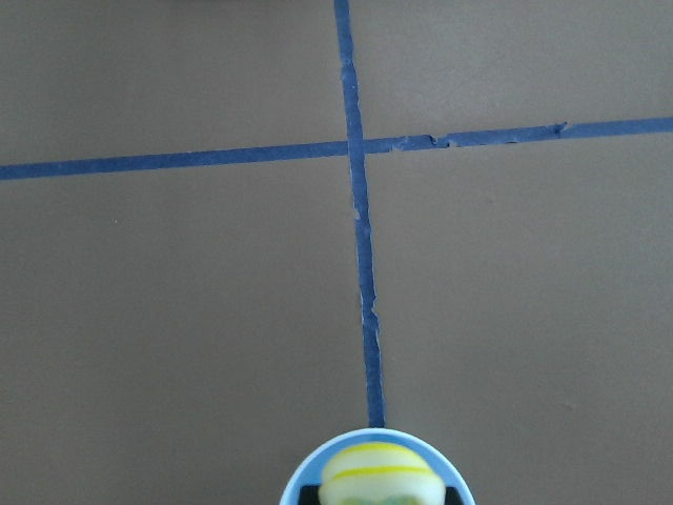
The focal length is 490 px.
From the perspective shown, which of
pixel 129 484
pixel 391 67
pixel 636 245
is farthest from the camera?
pixel 391 67

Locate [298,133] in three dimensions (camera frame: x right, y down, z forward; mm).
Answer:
(-25, -75, 310)

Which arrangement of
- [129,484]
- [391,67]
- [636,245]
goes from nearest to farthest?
[129,484] < [636,245] < [391,67]

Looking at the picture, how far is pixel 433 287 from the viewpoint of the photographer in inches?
11.30

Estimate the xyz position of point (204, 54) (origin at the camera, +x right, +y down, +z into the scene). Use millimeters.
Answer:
(-89, -131, 324)

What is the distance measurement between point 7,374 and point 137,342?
77 mm

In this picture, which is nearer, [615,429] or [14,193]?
[615,429]

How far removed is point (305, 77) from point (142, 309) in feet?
0.586

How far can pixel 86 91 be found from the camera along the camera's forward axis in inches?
12.59

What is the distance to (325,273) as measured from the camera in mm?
290

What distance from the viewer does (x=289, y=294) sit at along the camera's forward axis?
0.288 m

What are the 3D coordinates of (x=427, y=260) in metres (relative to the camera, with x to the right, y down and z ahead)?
(0.054, 0.006, 0.291)

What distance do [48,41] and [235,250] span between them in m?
0.198

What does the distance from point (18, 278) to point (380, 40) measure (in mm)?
273

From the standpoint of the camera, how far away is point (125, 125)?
0.314 metres

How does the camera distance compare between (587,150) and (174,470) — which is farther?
(587,150)

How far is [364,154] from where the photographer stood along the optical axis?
1.004ft

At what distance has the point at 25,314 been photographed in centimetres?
28.9

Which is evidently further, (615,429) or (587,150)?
(587,150)

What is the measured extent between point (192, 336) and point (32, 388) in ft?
0.317

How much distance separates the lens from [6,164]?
0.310 meters

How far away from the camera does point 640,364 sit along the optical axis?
27.5cm

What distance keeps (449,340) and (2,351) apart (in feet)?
0.858
